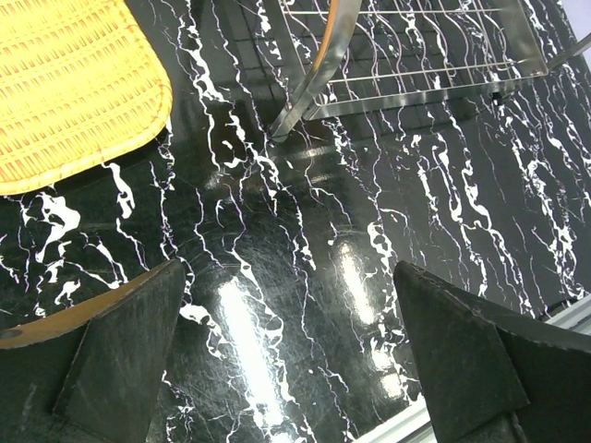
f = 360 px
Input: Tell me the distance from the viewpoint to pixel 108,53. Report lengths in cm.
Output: 32.9 centimetres
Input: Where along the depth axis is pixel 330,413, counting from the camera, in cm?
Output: 35.4 centimetres
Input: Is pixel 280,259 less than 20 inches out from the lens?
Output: yes
